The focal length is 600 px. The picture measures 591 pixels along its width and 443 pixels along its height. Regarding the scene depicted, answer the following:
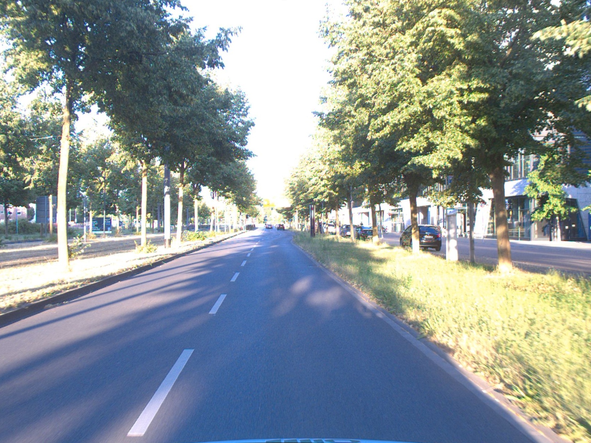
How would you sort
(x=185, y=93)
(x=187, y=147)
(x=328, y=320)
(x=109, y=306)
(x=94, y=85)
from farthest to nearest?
(x=187, y=147)
(x=94, y=85)
(x=185, y=93)
(x=109, y=306)
(x=328, y=320)

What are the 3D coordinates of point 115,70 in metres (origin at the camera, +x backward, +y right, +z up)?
(-16.62, -5.05, 4.04)

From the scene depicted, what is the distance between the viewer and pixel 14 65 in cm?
1507

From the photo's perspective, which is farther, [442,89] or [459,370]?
[442,89]

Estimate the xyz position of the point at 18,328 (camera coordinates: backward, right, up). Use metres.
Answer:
(-8.33, -3.90, -1.43)

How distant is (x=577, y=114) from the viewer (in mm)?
12376

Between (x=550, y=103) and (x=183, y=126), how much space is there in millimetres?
17817

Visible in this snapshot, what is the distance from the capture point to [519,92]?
1274 cm

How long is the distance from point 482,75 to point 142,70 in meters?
8.55

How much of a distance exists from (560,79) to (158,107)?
33.6ft

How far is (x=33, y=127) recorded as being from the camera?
3464 centimetres

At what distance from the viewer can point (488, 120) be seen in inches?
558

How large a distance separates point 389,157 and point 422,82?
8.95 meters

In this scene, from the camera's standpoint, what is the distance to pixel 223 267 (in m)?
20.3

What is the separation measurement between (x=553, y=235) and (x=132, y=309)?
136 feet

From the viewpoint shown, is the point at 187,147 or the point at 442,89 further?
the point at 187,147

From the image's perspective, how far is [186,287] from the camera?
45.4 feet

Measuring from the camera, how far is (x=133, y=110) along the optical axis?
17.8 m

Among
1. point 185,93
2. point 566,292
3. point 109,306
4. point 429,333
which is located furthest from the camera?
point 185,93

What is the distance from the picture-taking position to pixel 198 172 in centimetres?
4385

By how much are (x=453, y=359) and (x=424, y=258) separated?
17116 millimetres

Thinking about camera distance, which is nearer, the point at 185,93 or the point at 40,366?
the point at 40,366

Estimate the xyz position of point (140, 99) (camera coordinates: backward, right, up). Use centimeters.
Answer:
(-1621, -423, 319)
